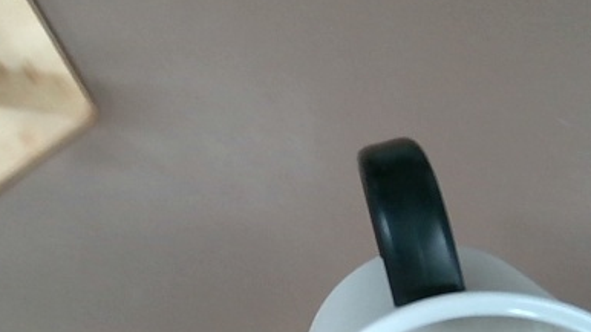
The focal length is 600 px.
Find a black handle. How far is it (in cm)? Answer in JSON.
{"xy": [406, 208], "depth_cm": 12.4}
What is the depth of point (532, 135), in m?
0.444
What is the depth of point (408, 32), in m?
0.455
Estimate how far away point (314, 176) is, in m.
0.474
